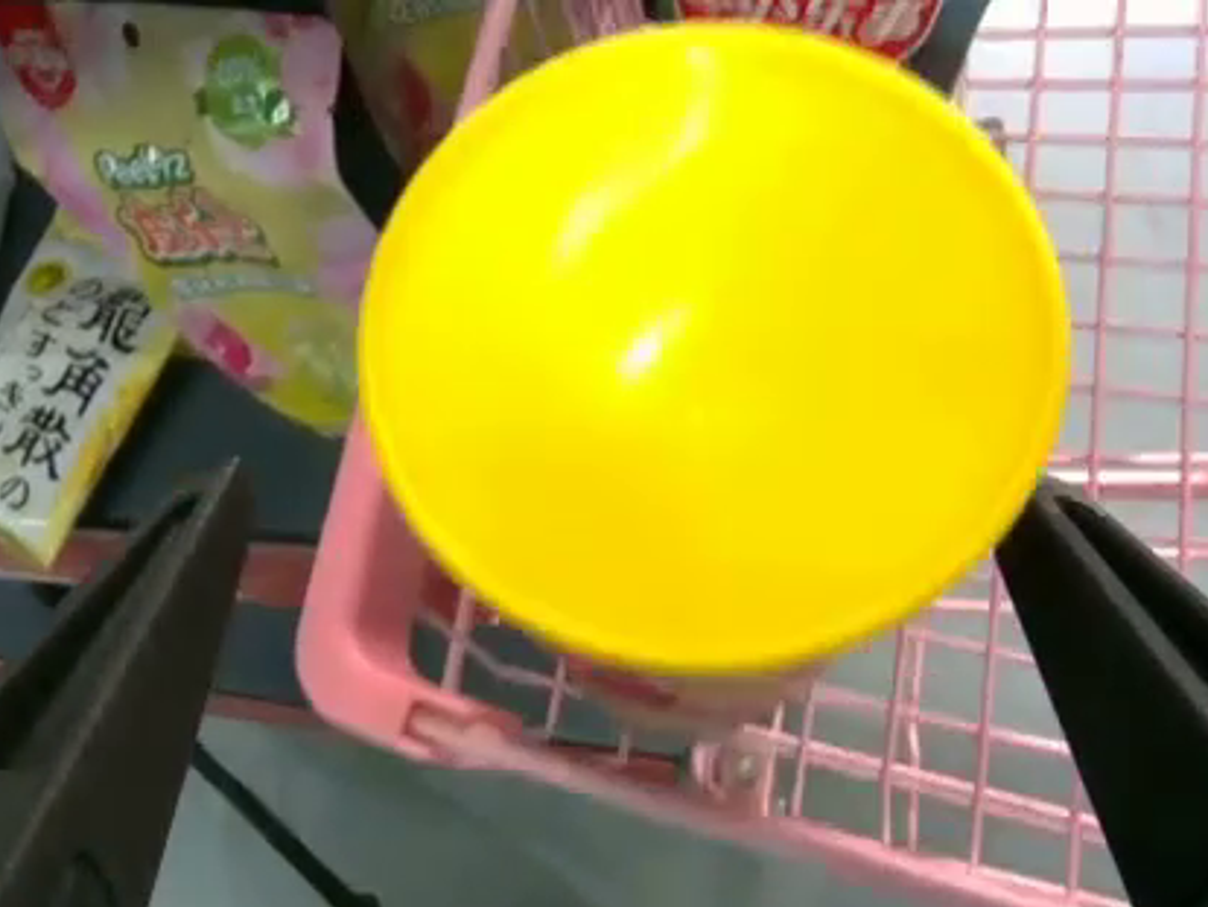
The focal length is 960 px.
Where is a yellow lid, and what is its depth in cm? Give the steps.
Location: (716, 319)
Edges: (447, 566), (976, 130)
Apparent size = √((976 - 447)² + (566 - 130)²) = 686 px
Actual size ≈ 6.4 cm
Depth = focal length × actual size / apparent size = 960 × 6.4 / 686 = 9.0 cm
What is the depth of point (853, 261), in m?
0.09
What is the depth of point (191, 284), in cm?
38.8
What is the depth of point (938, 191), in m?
0.09
